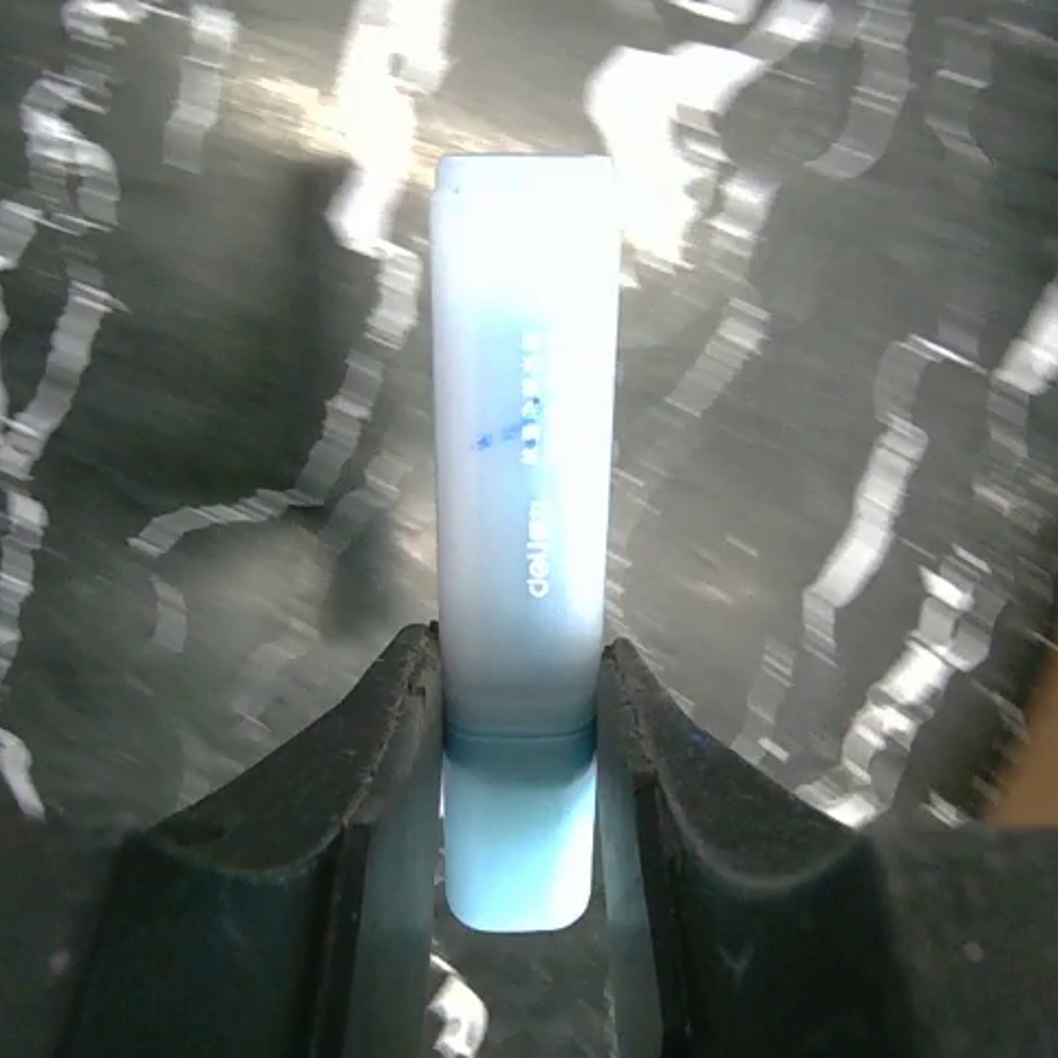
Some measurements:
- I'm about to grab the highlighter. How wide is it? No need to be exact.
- Maybe 22 mm.
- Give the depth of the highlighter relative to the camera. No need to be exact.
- Estimated at 108 mm.
